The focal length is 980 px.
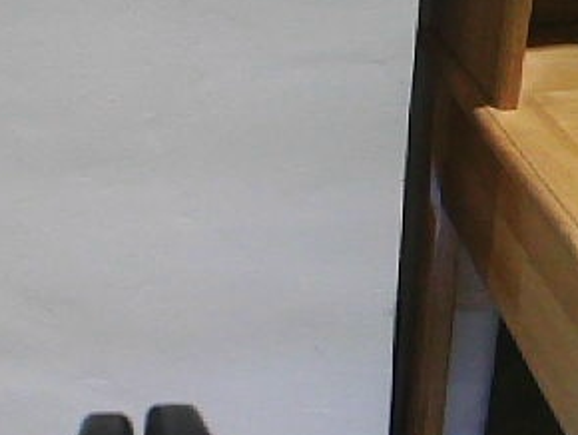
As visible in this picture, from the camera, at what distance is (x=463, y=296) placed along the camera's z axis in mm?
1036

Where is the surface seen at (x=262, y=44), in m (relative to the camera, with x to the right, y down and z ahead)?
(-0.020, -0.127, 0.739)

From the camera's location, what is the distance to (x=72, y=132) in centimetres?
75.5

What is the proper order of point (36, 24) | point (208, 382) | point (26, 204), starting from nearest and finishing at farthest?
point (36, 24) < point (26, 204) < point (208, 382)

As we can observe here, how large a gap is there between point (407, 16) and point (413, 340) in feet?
1.329

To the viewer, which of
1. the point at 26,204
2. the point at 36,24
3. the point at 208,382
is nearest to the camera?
the point at 36,24

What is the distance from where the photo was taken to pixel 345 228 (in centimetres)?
81.9

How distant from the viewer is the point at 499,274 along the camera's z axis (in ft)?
2.510

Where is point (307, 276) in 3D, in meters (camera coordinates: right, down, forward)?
(0.016, 0.049, 0.838)

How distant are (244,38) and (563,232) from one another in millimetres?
261

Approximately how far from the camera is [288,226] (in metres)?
0.813

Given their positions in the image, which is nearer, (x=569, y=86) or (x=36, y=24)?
(x=36, y=24)

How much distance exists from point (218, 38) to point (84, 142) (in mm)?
132

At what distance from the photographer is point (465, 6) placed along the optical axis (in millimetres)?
834

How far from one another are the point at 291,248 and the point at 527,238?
197 mm

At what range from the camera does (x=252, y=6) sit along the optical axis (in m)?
0.725

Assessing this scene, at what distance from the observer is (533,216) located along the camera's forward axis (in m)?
0.690

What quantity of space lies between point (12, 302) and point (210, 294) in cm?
16.9

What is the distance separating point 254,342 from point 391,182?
18.5 cm

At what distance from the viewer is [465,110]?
82.0cm

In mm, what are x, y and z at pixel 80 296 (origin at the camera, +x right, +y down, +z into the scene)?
(-175, 67, 824)

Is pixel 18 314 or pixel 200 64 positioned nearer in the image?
pixel 200 64

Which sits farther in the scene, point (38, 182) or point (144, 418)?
point (144, 418)
